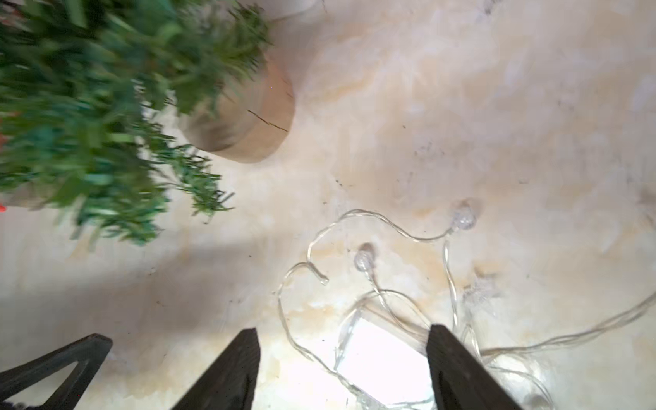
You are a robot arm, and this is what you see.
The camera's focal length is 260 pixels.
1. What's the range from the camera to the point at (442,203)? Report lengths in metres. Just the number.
0.218
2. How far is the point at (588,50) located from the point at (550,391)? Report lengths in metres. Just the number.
0.240
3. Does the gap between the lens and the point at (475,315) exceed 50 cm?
nope
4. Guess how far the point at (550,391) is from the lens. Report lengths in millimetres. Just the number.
179
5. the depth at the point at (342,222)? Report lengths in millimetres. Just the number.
251
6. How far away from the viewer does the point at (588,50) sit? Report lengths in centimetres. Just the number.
19.0
